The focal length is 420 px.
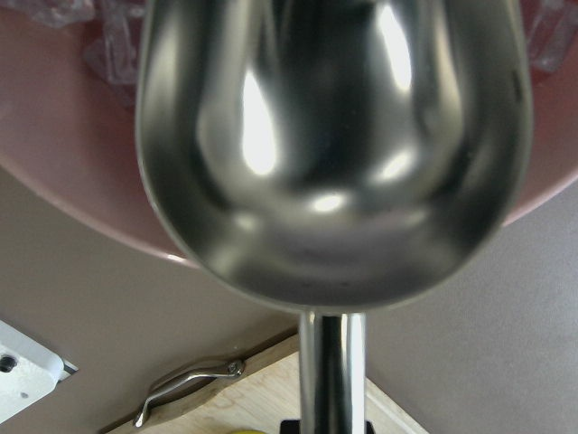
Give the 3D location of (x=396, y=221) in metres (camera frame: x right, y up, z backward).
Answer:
(0.030, -0.002, -0.117)

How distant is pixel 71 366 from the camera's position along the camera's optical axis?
0.317 meters

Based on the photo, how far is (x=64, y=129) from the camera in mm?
138

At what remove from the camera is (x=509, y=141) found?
0.390 feet

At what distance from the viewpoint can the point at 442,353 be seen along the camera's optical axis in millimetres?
307

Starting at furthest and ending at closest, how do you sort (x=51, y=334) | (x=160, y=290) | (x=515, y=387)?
(x=515, y=387), (x=51, y=334), (x=160, y=290)

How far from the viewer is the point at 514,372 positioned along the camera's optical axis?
32.0 centimetres

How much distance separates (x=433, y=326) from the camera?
0.292 m

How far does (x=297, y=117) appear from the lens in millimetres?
121

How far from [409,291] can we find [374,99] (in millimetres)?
55

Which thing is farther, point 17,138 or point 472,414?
point 472,414

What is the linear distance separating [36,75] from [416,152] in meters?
0.120

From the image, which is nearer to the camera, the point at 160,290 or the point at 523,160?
the point at 523,160

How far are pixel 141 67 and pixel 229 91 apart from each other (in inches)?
1.06

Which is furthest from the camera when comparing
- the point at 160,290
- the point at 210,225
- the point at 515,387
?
the point at 515,387

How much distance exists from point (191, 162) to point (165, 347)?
0.746 ft

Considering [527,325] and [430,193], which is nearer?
[430,193]

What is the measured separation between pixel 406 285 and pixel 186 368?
0.255m

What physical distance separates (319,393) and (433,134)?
78 mm

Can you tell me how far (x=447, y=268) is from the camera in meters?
0.113

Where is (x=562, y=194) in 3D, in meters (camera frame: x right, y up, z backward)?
(0.152, 0.012, -0.232)

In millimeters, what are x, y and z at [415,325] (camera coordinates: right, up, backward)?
(88, -77, -291)

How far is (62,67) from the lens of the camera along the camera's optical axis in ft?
0.456
